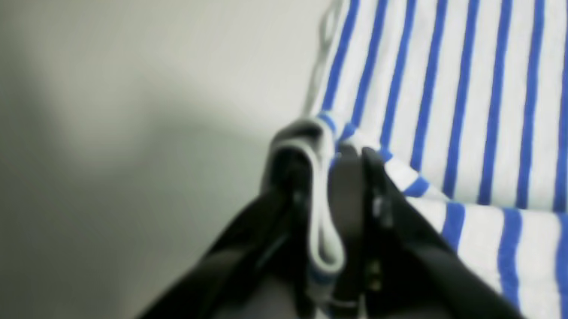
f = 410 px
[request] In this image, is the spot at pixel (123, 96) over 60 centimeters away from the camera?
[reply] No
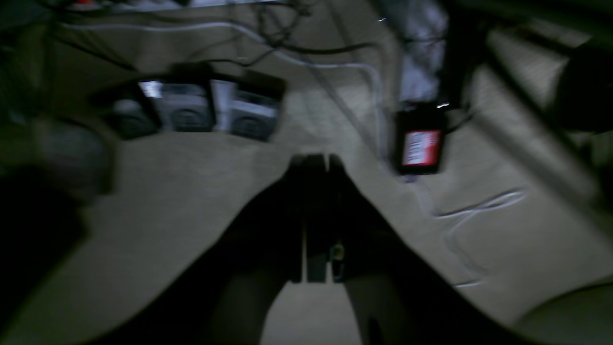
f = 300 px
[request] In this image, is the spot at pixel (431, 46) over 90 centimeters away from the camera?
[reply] No
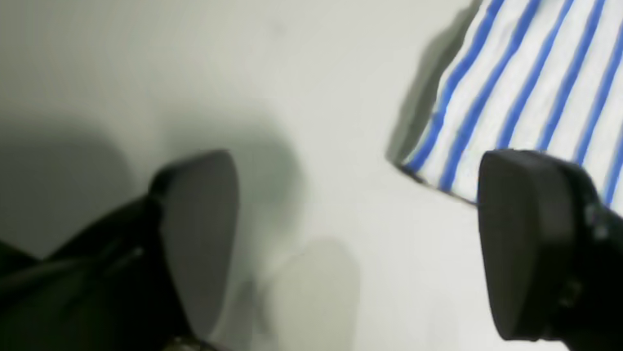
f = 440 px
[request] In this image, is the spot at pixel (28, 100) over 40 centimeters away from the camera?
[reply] No
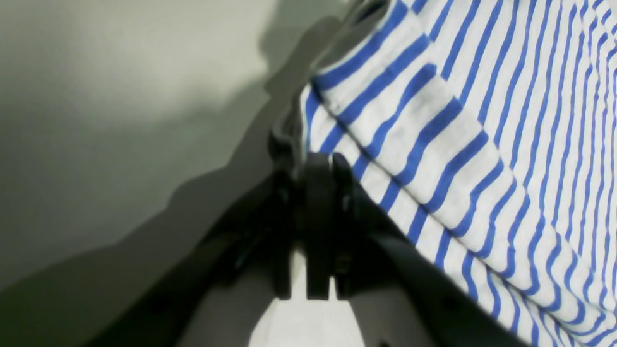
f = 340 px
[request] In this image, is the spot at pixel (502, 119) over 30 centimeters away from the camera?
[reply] No
